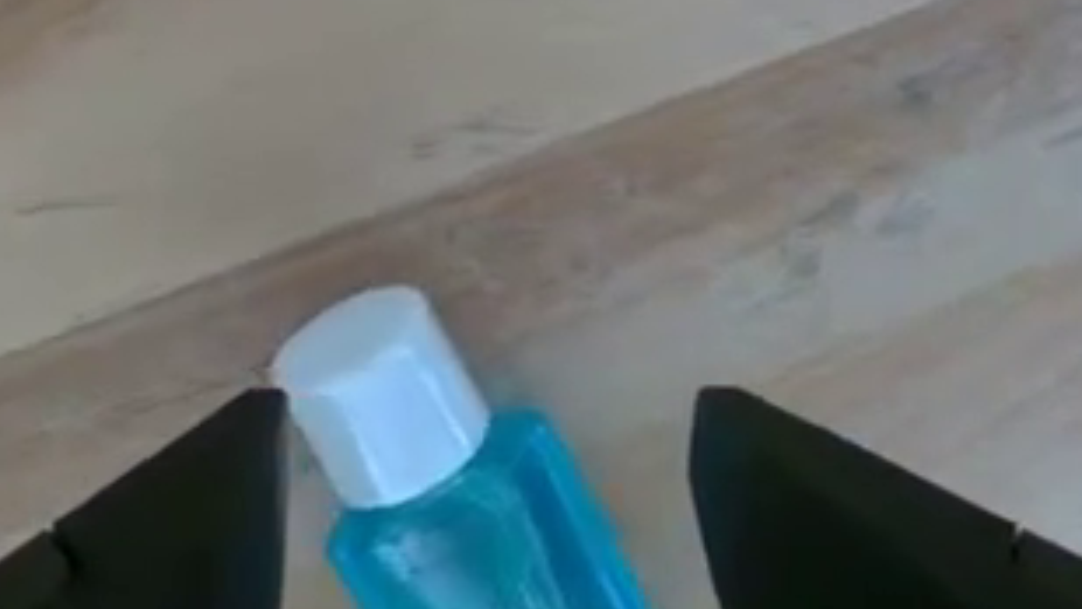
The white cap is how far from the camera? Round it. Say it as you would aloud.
Fourteen centimetres.

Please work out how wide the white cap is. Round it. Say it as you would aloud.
Two centimetres.

